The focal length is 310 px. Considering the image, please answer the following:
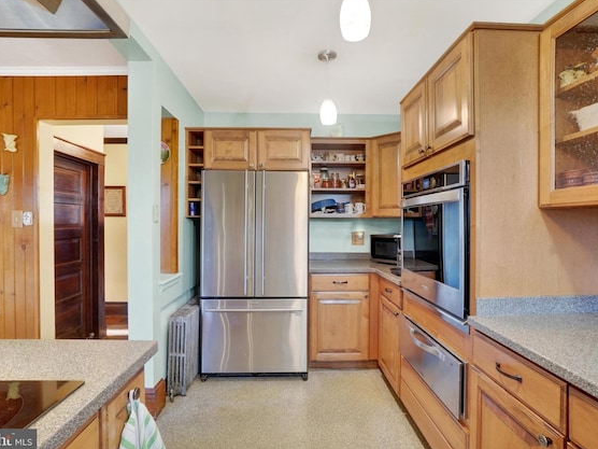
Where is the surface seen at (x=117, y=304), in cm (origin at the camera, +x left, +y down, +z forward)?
(255, 112, 449)

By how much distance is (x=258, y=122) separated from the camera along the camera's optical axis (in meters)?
3.45

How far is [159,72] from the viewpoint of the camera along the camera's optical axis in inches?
89.0

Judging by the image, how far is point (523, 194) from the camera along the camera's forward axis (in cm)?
138

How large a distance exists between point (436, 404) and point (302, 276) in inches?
52.8

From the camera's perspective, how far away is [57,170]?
3.05 m

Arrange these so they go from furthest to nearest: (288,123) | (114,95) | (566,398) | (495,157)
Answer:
(288,123), (114,95), (495,157), (566,398)

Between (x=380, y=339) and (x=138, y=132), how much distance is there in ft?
8.15

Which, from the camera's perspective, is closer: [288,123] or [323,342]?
[323,342]

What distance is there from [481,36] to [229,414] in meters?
2.67

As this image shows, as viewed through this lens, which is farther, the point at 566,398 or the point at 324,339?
the point at 324,339

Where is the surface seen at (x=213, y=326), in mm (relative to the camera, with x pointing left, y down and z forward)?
(718, 862, 2664)

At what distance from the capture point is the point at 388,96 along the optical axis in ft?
9.80

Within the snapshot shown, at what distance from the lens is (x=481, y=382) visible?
4.22ft

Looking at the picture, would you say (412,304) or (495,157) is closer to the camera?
(495,157)

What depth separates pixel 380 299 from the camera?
271cm

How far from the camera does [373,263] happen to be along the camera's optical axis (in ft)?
10.2

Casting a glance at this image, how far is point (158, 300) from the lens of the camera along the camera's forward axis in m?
2.24

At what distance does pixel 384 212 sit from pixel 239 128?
5.22 feet

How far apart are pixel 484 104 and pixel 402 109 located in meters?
0.95

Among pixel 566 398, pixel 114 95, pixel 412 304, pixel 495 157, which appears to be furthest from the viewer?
pixel 114 95

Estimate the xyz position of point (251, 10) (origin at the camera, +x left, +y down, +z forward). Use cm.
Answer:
(27, -123, 181)

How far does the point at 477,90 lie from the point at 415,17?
79 centimetres
